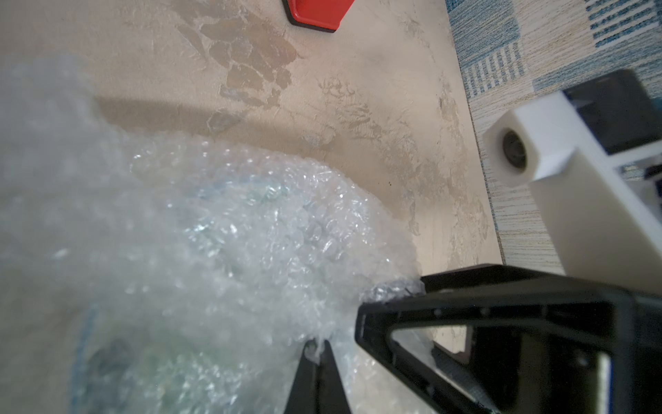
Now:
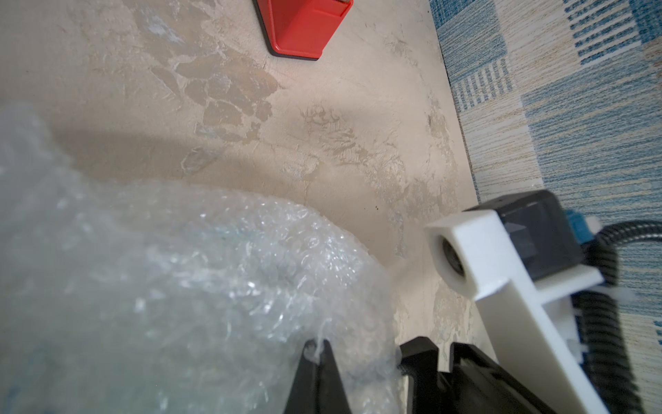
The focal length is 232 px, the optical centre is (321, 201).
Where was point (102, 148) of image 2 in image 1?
[134, 100]
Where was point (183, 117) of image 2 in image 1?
[208, 77]
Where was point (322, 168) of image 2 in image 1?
[339, 140]
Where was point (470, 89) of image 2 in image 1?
[480, 74]
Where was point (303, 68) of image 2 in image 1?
[320, 39]
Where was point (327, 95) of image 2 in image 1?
[343, 68]
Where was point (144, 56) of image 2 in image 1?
[171, 14]
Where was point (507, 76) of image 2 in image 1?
[519, 60]
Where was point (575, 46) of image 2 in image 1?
[590, 28]
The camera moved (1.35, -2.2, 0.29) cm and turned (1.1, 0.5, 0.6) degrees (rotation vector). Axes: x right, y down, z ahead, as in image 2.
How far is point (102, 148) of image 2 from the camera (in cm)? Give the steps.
Same point in image 1: (134, 100)
Lens distortion: small, but non-square pixels can throw off triangulation
Depth ~ 12.8 cm
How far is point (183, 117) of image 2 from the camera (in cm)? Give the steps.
Same point in image 1: (208, 77)
Lens distortion: small, but non-square pixels can throw off triangulation
Depth ~ 15.4 cm
